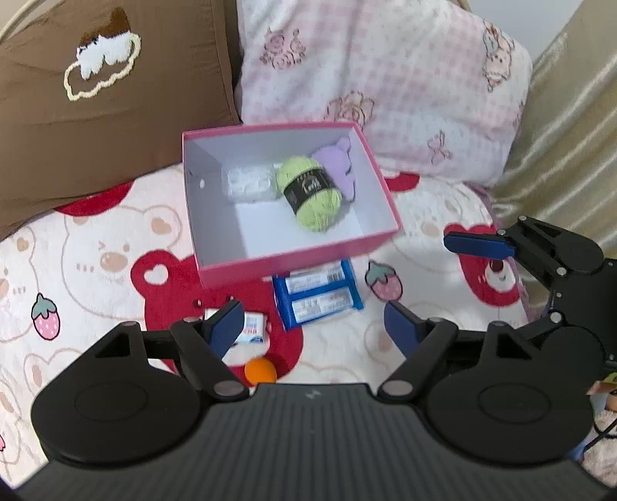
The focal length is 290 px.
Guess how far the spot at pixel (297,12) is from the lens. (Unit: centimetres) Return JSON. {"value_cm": 32.5}
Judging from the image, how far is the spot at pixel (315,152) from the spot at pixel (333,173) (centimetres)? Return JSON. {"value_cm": 5.5}
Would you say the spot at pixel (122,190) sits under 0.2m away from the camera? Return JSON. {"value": false}
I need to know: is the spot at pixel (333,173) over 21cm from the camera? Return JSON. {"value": true}
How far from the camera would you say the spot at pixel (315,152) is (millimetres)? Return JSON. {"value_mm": 515}
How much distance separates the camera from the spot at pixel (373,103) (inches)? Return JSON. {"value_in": 18.8}
